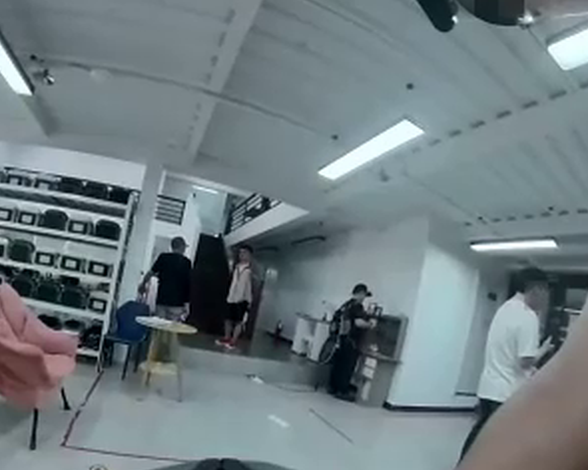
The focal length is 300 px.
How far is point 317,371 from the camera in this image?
4.276m

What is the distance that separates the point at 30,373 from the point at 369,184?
12.704ft

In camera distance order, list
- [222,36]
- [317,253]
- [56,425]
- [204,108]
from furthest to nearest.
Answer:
[317,253]
[204,108]
[222,36]
[56,425]

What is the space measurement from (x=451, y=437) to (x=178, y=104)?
4.781 metres

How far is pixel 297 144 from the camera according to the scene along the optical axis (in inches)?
134.47

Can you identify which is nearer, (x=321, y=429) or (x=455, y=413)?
(x=321, y=429)

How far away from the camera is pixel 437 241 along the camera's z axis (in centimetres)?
441.0

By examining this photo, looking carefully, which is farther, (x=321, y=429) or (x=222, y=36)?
(x=321, y=429)

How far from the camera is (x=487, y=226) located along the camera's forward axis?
4341mm

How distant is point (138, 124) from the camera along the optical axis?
3.218 meters

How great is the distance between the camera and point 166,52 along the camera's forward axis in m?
2.200

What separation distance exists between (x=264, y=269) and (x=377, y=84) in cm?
414.1

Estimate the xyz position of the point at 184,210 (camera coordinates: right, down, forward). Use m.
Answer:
(-2.038, -0.532, 5.559)

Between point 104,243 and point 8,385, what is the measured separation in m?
2.068

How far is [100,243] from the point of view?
2891mm

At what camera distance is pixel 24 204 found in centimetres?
267.4

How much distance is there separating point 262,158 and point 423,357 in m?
3.501

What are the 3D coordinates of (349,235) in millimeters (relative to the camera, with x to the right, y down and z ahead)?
(966, 5, 5421)

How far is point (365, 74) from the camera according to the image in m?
2.305

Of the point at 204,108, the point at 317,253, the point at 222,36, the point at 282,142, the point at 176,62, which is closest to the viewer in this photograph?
the point at 222,36

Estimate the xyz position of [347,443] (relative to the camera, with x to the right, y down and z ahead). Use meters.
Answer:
(0.581, 1.835, 2.358)

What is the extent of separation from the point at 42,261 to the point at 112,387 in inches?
64.60

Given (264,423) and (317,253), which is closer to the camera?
(264,423)
